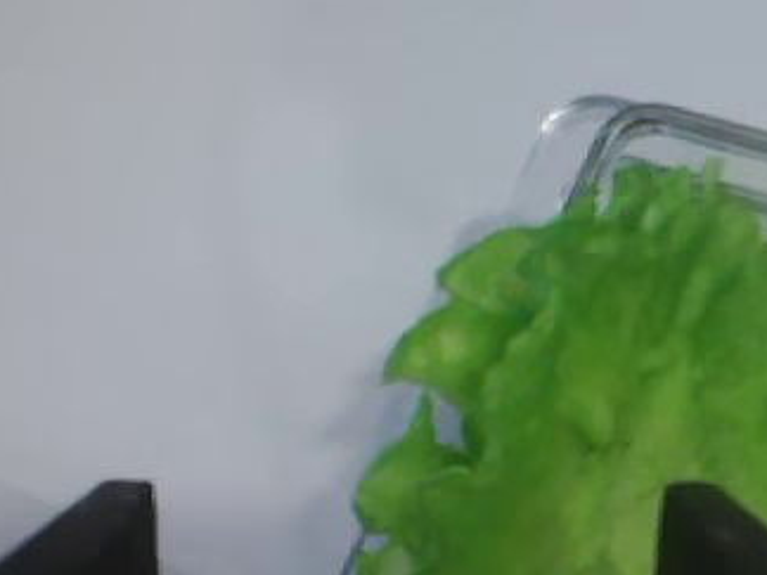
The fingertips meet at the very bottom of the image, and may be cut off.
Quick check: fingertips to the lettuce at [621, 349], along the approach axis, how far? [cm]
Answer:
5.7 cm
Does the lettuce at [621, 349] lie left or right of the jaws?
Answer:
right
